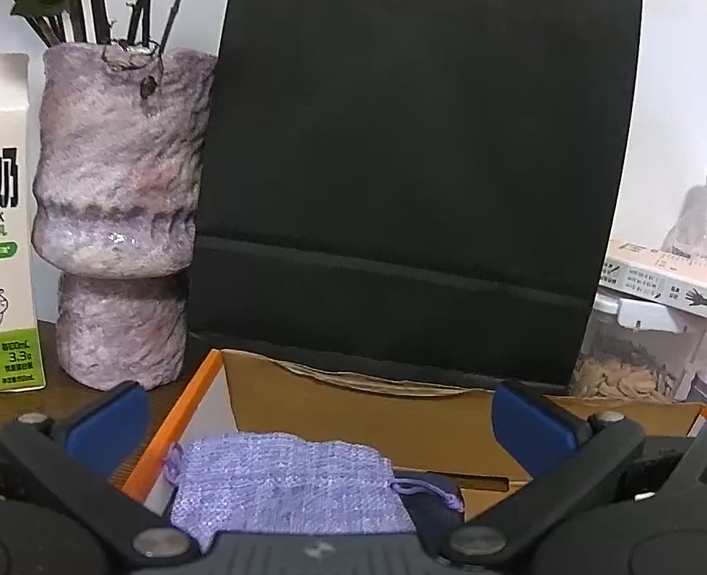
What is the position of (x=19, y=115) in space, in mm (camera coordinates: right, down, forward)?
(-205, -104, 274)

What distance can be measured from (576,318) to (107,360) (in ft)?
1.03

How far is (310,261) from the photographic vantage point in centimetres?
32.3

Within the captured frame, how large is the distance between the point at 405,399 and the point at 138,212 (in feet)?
0.65

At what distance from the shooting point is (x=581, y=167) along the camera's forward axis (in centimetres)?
29.4

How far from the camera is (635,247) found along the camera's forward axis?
1.275 ft

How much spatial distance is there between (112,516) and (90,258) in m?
0.28

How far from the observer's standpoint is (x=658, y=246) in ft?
1.40

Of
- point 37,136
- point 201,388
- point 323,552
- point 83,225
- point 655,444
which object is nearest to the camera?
point 323,552

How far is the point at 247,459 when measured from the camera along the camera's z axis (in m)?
0.21

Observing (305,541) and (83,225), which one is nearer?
(305,541)

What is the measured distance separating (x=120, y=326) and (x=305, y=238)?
144mm

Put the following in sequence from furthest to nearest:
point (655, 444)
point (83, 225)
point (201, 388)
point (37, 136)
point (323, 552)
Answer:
point (37, 136) → point (83, 225) → point (201, 388) → point (655, 444) → point (323, 552)

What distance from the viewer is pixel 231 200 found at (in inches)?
12.36

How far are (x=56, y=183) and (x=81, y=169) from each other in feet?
0.07

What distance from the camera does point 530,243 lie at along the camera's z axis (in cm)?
31.2

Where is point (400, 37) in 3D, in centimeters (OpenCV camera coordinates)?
(2.8, -14.2, 28.5)

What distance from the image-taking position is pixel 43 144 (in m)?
0.30

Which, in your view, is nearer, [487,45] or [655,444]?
[655,444]

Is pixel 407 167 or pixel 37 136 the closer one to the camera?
pixel 407 167

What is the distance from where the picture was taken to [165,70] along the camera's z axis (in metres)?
0.29

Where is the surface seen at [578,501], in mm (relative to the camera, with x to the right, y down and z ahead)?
(34, 32, 71)

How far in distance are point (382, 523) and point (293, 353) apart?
0.17 metres
